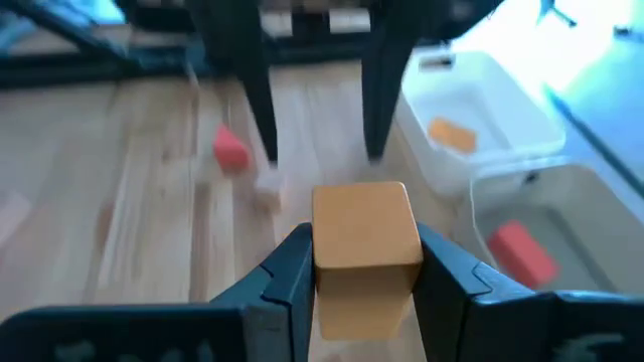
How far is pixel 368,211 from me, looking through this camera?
About 9.6 cm from the camera.
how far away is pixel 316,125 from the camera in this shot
Around 47.0 cm.
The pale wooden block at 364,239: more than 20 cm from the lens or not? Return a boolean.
false
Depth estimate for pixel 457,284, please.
It's 6.7 cm away.
